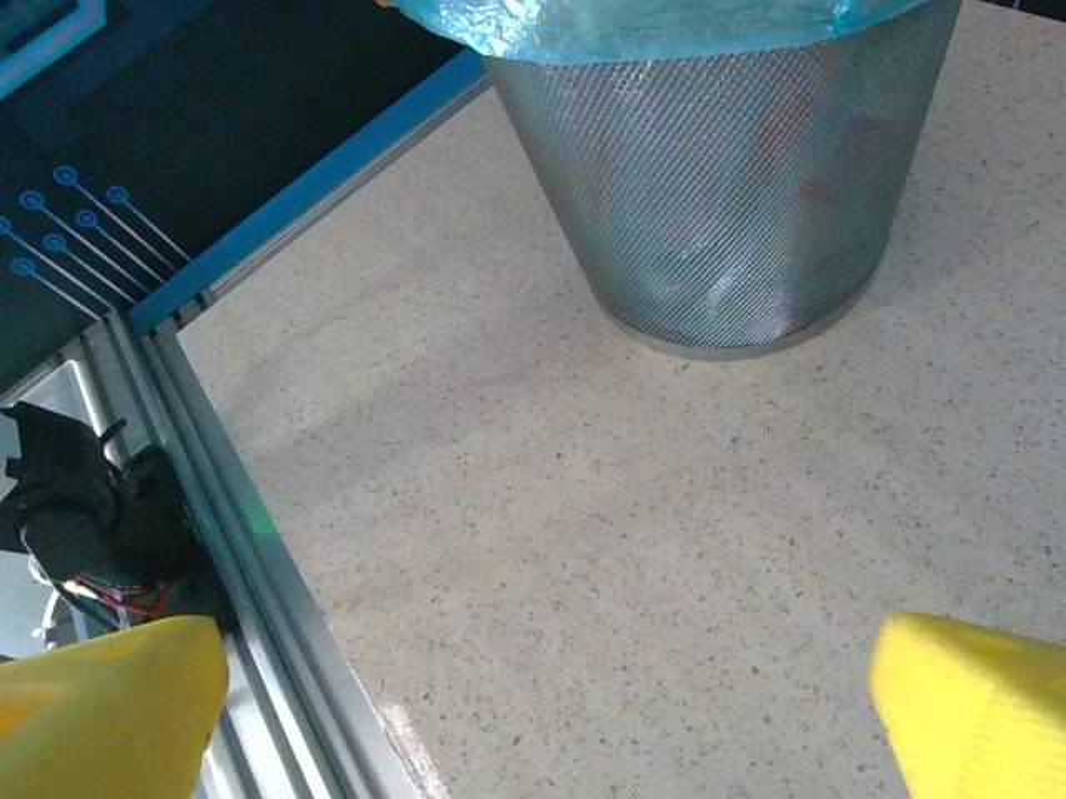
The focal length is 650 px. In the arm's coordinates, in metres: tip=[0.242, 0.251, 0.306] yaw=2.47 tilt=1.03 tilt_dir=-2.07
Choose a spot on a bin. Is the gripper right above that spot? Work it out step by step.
Bin: at (723, 190)
Going straight down, the gripper lands at: (701, 757)
Gap right in the image ≈ 0.053 m
Gap up in the image ≈ 0.226 m
Image right, in the arm's axes = (cos(yaw), sin(yaw)) = (cos(2.47), sin(2.47)) = (-0.783, 0.622)
Image up, in the arm's axes = (-sin(yaw), cos(yaw)) = (-0.622, -0.783)
Move = gap right × image right + gap up × image up = 0.053 × (-0.783, 0.622) + 0.226 × (-0.622, -0.783) = (-0.182, -0.144) m
New position = tip + move = (0.242, 0.251) + (-0.182, -0.144) = (0.060, 0.107) m
Length of the move = √((-0.182)² + (-0.144)²) = 0.232 m
Lined up (within 0.02 m)? 0.232 ≥ 0.02, so no
